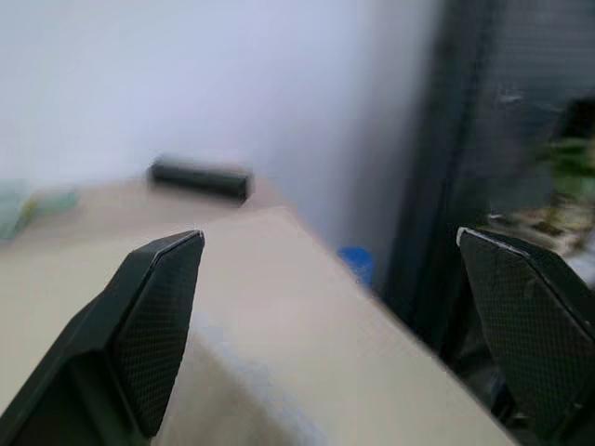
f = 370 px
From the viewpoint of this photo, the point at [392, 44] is 81.5 centimetres away.
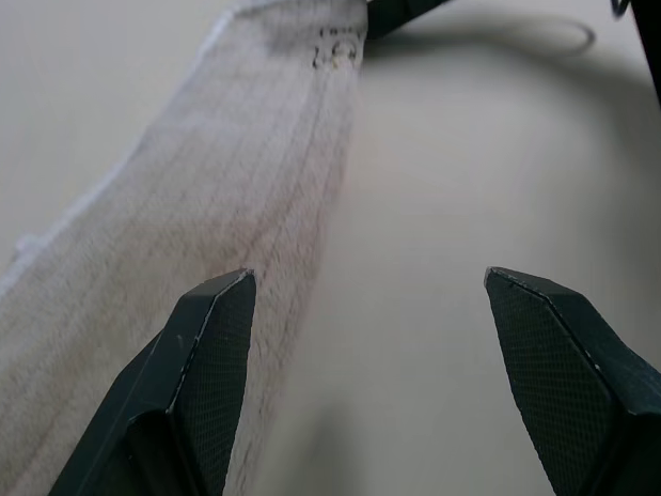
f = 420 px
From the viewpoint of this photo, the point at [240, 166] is 19.4 centimetres away.
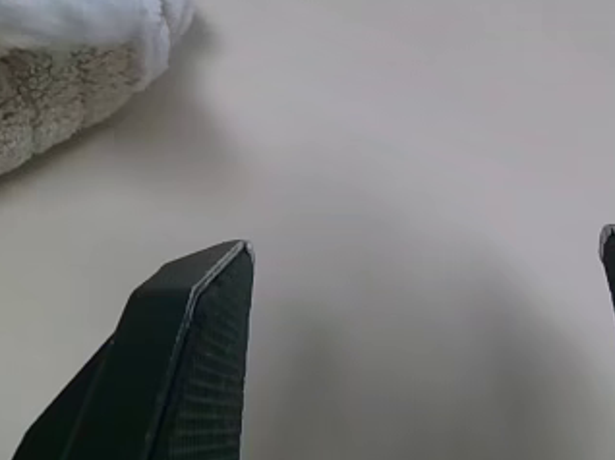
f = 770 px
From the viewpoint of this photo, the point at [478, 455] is 13.2 centimetres away.
